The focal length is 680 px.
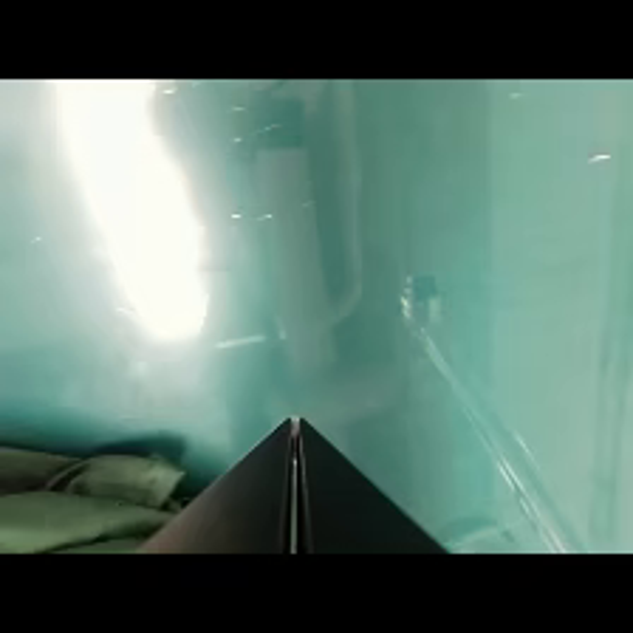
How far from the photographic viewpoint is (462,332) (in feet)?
1.20

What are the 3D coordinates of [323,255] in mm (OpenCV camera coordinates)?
(14, -36, 339)

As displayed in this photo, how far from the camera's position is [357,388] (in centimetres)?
37.8

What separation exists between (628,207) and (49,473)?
0.33 m

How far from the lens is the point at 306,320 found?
0.35 metres

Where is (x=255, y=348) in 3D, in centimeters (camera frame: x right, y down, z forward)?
(-2.1, 1.1, 36.0)

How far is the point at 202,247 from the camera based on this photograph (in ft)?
1.09

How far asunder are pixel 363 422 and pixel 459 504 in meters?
0.09

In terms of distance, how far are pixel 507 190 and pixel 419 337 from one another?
8.8cm

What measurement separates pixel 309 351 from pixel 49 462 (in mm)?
154

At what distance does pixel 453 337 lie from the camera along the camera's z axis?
1.208ft

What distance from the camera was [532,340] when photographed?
374 millimetres

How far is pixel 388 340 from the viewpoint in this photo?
365mm

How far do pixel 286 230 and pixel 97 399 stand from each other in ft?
0.45

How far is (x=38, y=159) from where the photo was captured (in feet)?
1.00

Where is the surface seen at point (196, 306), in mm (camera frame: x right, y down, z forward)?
(-50, -11, 346)

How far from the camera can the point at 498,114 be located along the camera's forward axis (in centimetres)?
31.3

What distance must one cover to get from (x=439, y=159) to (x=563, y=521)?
0.26 metres
